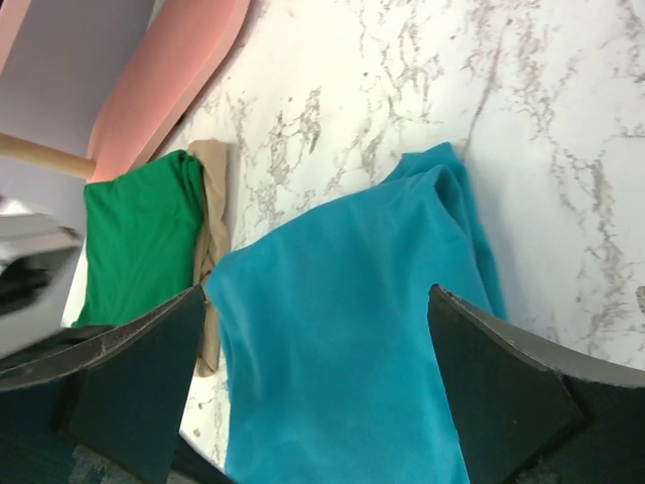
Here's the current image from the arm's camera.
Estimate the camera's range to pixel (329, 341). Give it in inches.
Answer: about 10.3 in
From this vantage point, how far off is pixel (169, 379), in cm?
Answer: about 11.5 cm
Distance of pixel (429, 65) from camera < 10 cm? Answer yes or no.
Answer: no
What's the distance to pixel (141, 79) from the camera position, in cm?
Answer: about 53.5 cm
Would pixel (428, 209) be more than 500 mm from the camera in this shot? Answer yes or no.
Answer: no
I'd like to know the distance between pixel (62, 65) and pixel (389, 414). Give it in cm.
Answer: about 67.6 cm
